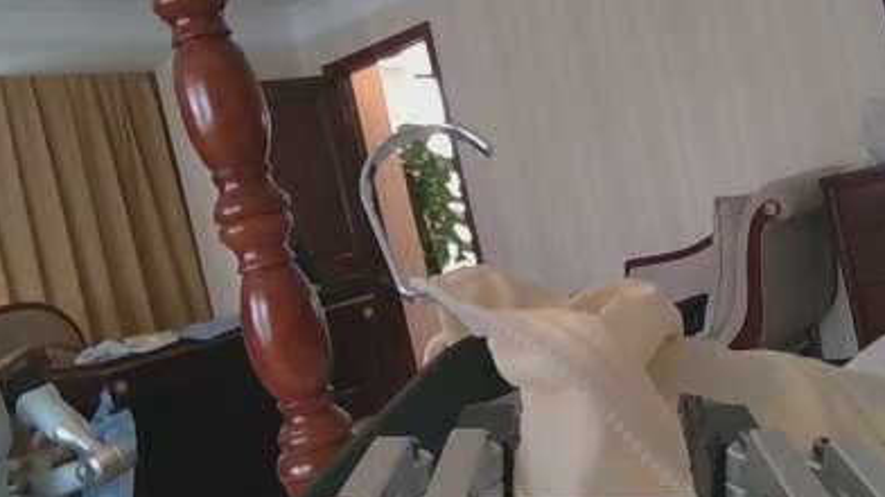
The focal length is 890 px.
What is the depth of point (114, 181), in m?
4.98
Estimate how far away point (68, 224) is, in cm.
475.0
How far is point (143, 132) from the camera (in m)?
5.16
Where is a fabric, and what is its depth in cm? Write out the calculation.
Pixel: (23, 186)
Edge pixels: (24, 76), (30, 300)
Apparent size = √((30 − 24)² + (300 − 76)²) = 224 px
True size ≈ 119.7 cm
Distance = focal length × true size ÷ apparent size = 890 × 119.7 ÷ 224 = 475.6 cm
